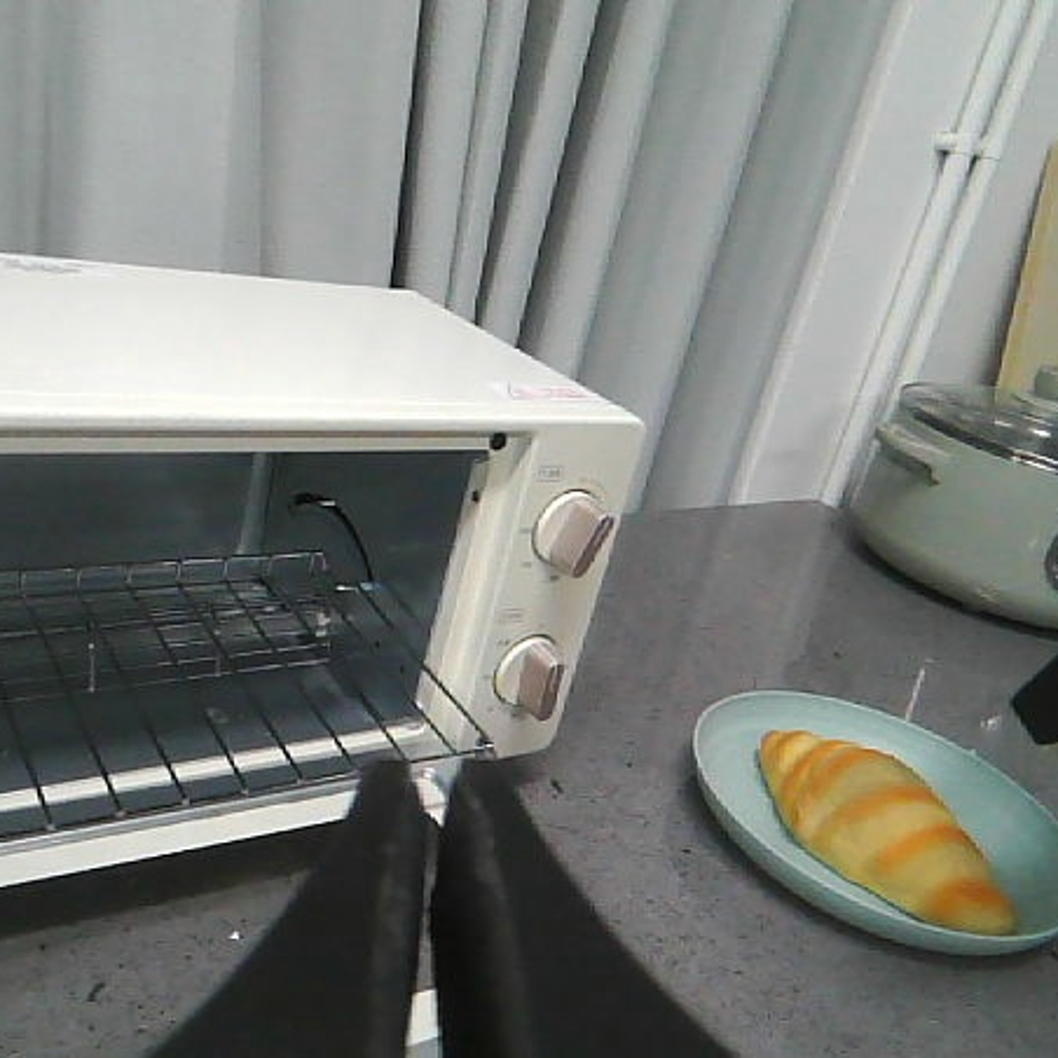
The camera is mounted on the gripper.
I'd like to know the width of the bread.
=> around 6.0cm
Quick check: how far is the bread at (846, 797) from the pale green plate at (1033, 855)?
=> around 12.8cm
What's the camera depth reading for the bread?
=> around 57.8cm
